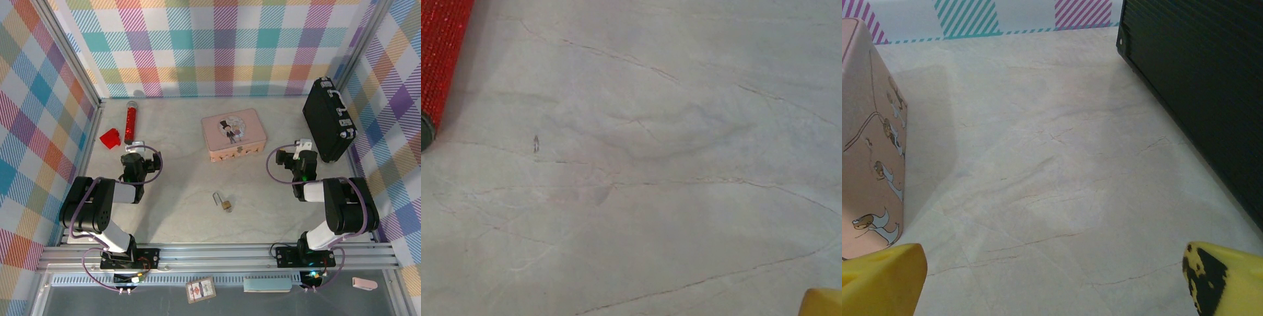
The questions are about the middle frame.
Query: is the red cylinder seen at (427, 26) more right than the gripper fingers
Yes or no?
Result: No.
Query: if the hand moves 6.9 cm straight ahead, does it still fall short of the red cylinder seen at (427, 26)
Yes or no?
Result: Yes.
